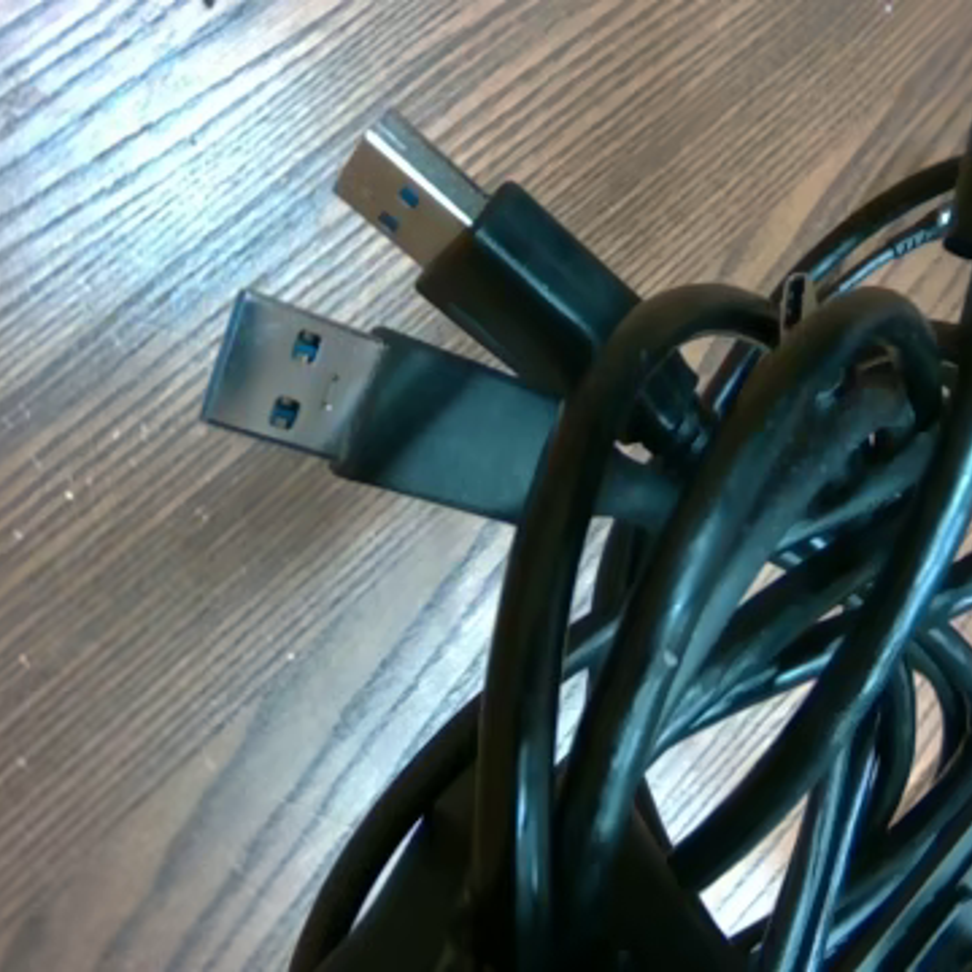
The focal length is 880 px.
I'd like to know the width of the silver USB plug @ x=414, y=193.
My estimate is 11 mm.
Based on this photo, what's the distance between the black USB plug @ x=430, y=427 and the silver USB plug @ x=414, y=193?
About 21 mm apart.
